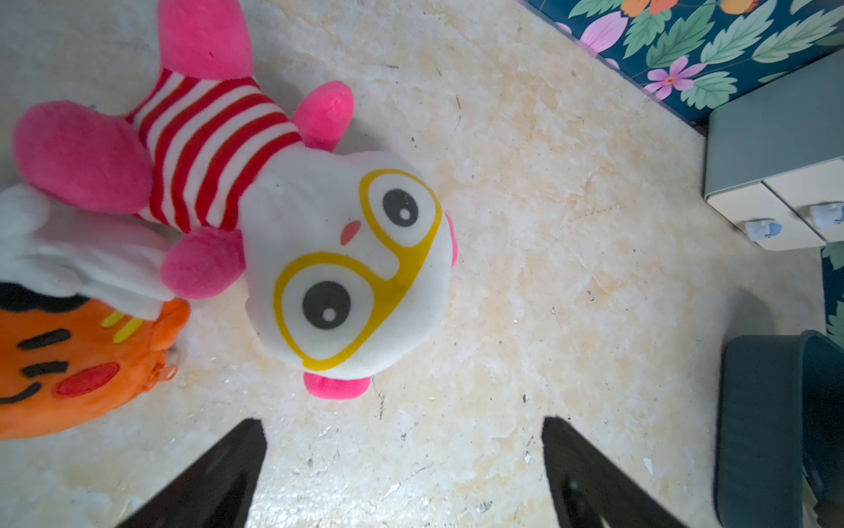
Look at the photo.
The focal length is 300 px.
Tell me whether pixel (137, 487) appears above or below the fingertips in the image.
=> Below.
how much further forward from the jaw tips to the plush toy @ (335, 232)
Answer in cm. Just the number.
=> 6.0
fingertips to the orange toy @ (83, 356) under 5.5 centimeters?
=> No.
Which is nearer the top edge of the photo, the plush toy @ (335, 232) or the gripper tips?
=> The plush toy @ (335, 232).
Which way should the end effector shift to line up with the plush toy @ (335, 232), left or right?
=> left
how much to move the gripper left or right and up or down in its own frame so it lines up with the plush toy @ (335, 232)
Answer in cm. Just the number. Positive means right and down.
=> (-3.2, -4.2)
